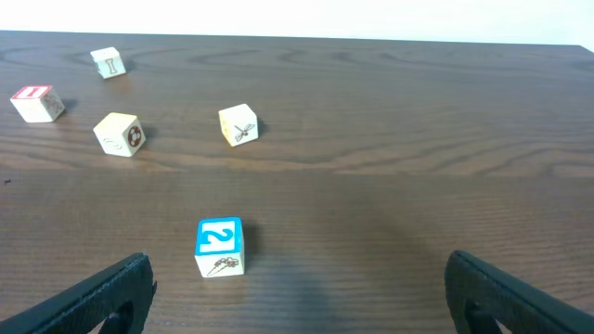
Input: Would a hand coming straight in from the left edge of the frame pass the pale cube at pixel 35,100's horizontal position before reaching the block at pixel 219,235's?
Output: yes
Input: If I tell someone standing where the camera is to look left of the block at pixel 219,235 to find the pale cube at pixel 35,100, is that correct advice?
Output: yes
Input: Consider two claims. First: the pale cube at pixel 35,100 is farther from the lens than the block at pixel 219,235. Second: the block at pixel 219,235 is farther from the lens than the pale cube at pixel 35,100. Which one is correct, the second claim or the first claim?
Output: the first claim
